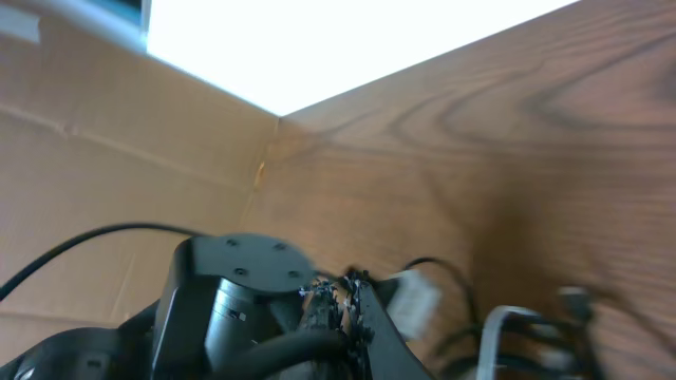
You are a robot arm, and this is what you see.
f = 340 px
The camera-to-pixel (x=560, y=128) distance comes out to 28 centimeters.
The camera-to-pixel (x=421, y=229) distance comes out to 38 centimeters.
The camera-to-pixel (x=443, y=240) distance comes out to 35 centimeters.
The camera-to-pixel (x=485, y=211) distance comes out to 32 centimeters.
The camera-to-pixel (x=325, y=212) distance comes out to 56 centimeters.
